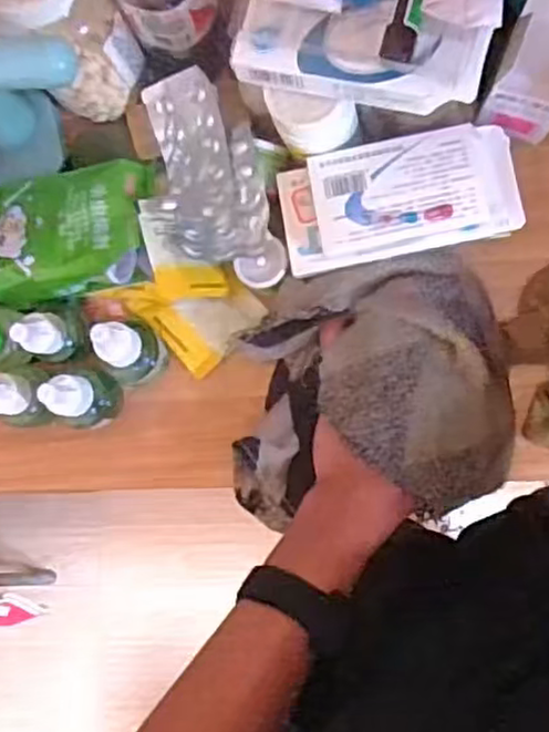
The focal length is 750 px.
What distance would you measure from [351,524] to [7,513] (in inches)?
49.80

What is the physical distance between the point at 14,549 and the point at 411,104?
4.556ft

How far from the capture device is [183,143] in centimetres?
52.9

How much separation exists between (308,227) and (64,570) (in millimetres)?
1271

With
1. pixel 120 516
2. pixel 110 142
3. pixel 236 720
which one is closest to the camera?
pixel 236 720

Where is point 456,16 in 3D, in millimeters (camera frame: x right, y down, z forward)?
(93, -178, 379)

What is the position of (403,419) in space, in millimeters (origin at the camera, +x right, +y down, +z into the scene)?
(82, 34, 472)

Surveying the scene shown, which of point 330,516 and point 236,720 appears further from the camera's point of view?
point 330,516

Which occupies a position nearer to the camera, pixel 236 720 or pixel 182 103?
pixel 236 720

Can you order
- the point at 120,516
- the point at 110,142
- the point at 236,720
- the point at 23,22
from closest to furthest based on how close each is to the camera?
the point at 236,720 → the point at 23,22 → the point at 110,142 → the point at 120,516

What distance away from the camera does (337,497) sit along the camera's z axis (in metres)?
0.464

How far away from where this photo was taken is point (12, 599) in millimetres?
1291

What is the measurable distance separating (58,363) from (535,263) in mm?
347

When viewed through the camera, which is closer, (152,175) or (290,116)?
(290,116)

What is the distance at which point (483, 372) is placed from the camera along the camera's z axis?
46.5 centimetres

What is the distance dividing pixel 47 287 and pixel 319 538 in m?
0.254

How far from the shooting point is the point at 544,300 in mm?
498

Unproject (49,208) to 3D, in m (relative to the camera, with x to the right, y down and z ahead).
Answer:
(-0.155, -0.108, 0.522)

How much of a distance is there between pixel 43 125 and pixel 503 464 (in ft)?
1.343

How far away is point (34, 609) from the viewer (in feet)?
4.482

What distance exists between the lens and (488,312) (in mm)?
491

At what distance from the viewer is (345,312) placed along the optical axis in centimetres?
50.0

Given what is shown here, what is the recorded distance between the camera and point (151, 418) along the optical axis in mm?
559
